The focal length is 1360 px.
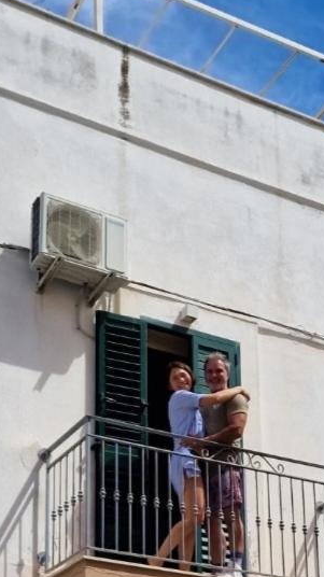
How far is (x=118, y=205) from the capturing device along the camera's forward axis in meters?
11.5

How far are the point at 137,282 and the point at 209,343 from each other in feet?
2.58

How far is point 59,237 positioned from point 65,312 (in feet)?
2.04

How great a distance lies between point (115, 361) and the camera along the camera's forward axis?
10.8m

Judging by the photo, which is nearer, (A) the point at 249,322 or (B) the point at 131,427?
(B) the point at 131,427

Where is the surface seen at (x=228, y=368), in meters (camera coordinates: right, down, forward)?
(0.55, 0.66, 11.23)

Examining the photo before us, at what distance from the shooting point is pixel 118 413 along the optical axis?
10.6m

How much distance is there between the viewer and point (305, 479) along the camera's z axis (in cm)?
1051

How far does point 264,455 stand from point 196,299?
173cm

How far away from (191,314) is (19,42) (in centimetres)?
276

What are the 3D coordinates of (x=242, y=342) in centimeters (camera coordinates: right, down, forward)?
(69, 46, 1161)

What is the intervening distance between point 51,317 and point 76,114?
195 centimetres

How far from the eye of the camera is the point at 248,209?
12316mm

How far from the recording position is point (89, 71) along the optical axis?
11900 millimetres

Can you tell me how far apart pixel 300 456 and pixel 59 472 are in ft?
7.74

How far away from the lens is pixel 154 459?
10.8 m

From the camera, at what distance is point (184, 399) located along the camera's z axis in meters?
10.5

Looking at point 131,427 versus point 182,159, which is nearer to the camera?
point 131,427

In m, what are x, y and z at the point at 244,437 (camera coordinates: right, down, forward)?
(0.68, 1.22, 11.19)

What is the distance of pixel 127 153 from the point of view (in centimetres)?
1181
